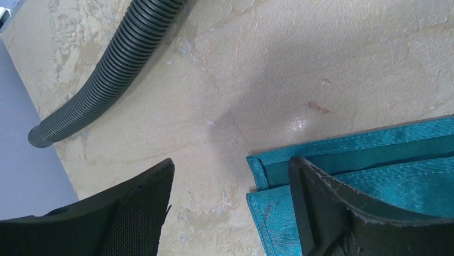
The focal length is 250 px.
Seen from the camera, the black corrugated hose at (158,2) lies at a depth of 0.141m.
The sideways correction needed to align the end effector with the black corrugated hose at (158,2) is 0.043m to the left.
